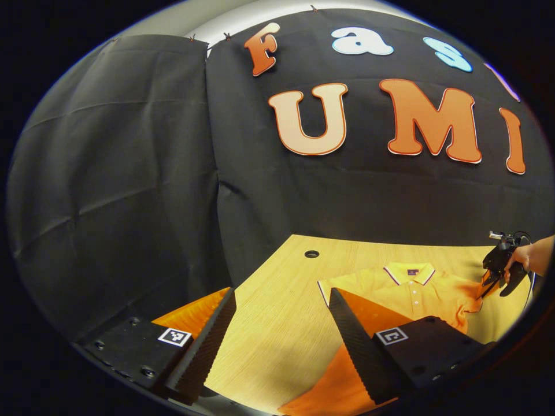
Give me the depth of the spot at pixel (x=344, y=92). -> It's roughly 519 mm from the lens.
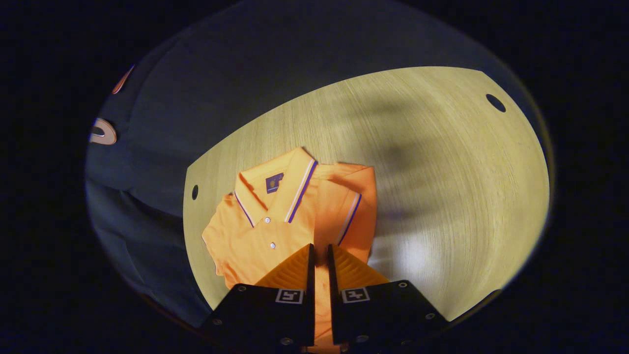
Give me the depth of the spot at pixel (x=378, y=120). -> It's roughly 201 mm from the lens.
